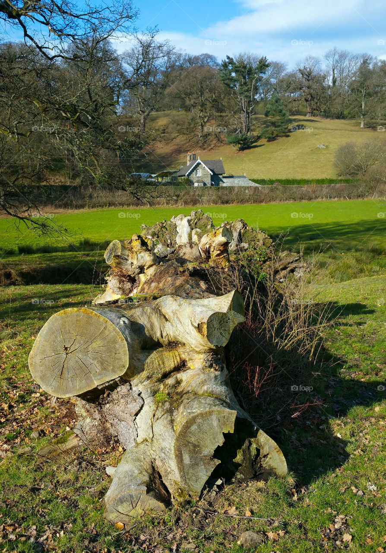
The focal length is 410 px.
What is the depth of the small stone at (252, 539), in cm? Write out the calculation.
Edge pixels: (238, 538), (264, 540)
Physical size ~ 21.0 cm
Size in the image = sqrt((264 - 238)**2 + (540 - 538)**2) = 26 px
Distance from the camera = focal length * physical size / size in the image = 410 * 21.0 / 26 = 331.2 cm
